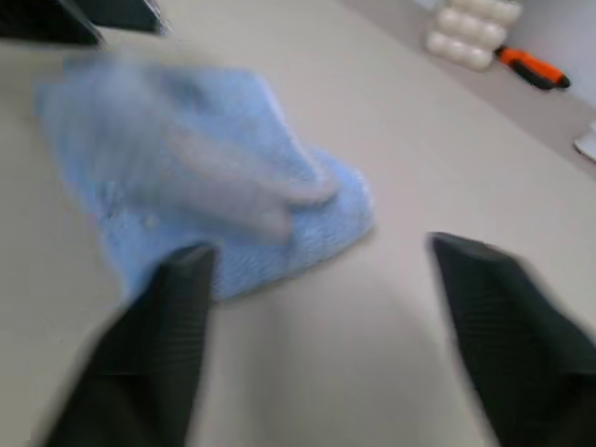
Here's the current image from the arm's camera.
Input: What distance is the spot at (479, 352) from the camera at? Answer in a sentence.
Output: The spot at (479, 352) lies at roughly 7.8 cm from the camera.
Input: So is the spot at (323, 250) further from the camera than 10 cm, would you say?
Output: yep
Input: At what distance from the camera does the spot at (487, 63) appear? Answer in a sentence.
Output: The estimated depth of the spot at (487, 63) from the camera is 48.8 cm.
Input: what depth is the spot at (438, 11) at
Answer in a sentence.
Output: Measured from the camera, the spot at (438, 11) is 47.7 cm away.
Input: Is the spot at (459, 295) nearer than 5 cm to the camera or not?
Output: nope
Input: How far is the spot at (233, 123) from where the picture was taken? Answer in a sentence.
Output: The spot at (233, 123) lies at roughly 22.7 cm from the camera.
